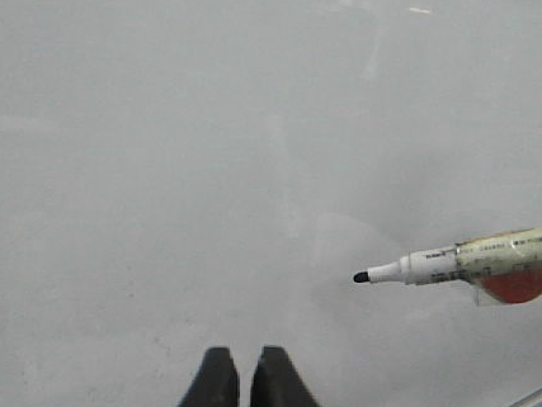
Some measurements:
Operator: So how far is point 356,318 from point 137,117, in millimeters? Answer in JSON.
Robot: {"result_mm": 171}
Operator: I want to know how far point 304,8 is from the camera. Give it in millimeters. Answer in JSON.
Robot: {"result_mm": 253}
Operator: Does the gap between the lens and point 504,299 exceed 200 mm? Answer in JSON.
Robot: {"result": true}
Operator: Find the depth of point 20,162. Give it in millimeters. Answer in JSON.
Robot: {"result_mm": 189}
Operator: Point 137,117 closer than 390 mm to the lens? Answer in JSON.
Robot: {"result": true}
